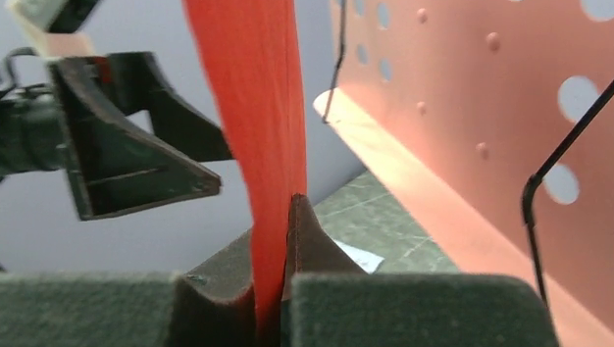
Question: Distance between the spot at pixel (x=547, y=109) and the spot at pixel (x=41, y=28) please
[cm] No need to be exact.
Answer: I'd say 29 cm.

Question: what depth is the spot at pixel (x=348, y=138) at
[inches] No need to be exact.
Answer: Approximately 15 in.

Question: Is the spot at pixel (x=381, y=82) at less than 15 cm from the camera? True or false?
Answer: false

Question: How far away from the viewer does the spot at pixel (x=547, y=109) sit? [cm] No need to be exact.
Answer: Estimated at 19 cm.

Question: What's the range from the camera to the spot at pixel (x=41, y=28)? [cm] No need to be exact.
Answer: Close to 26 cm.

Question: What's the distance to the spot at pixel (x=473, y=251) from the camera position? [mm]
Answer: Depth: 251 mm.

